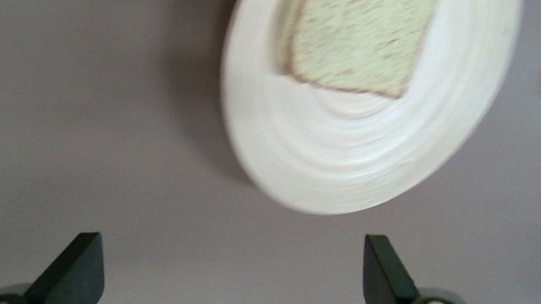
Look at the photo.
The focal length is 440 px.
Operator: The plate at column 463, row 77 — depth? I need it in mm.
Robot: 451 millimeters
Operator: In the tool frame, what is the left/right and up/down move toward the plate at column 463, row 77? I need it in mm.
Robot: right: 217 millimeters / up: 53 millimeters
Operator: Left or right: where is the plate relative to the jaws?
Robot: right
